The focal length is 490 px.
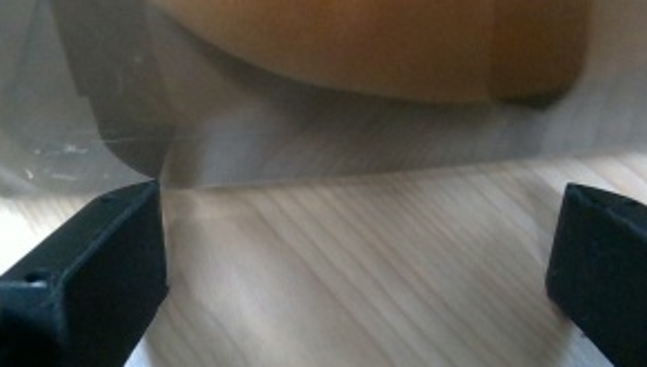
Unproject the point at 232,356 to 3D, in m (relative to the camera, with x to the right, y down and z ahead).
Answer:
(-0.018, 0.034, 0.094)

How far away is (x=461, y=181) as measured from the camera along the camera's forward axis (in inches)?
4.40

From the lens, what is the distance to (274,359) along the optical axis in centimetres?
9.4

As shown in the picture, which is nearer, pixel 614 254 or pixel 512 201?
pixel 614 254

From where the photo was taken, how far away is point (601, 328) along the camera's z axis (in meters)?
0.078

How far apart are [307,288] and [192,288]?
24mm

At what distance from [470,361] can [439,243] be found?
0.080 ft

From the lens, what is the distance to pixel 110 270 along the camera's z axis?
6.9 cm

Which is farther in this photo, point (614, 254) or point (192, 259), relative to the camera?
point (192, 259)

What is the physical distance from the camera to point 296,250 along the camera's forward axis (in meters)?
0.104

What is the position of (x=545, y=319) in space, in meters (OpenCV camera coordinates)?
(0.045, 0.027, 0.098)

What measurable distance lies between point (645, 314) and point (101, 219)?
81 mm

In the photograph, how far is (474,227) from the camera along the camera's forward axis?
4.21 inches

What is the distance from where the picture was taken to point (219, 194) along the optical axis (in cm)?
10.9

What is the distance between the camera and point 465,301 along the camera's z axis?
0.326 ft

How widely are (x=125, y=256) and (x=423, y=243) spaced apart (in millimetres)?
61

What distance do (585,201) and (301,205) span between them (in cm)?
5.6

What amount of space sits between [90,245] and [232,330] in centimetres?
3.9

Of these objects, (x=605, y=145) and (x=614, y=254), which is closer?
(x=614, y=254)

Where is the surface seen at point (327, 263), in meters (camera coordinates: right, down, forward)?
(0.001, 0.017, 0.102)

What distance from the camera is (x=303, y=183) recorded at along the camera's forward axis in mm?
111
